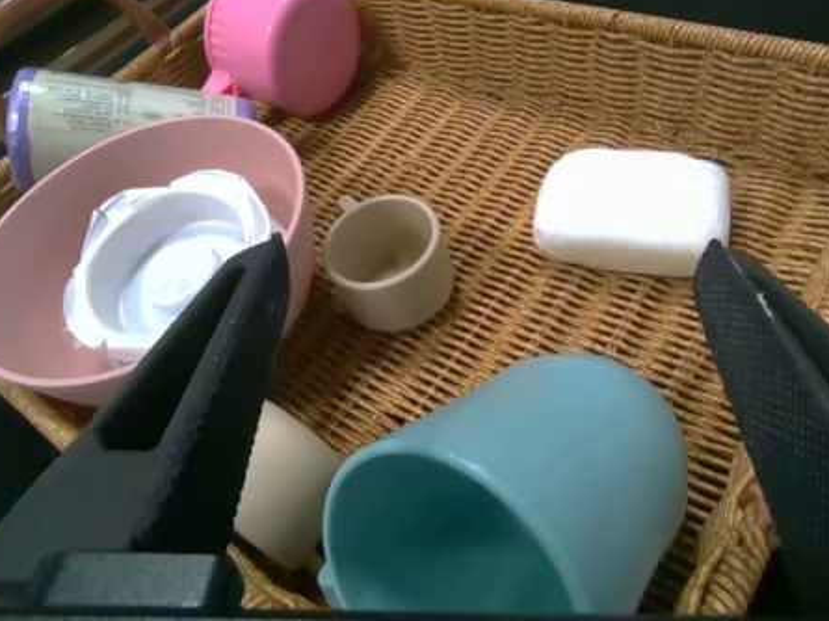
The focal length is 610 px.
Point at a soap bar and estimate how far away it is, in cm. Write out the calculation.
Location: (632, 203)
Opposite edges: (537, 201), (730, 220)
Size in the image = √((730 − 537)² + (220 − 201)²) = 194 px
True size ≈ 8.3 cm
Depth = focal length × true size ÷ size in the image = 610 × 8.3 ÷ 194 = 26.1 cm
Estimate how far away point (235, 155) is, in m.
0.292
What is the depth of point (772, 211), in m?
0.287
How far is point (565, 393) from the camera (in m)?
0.180
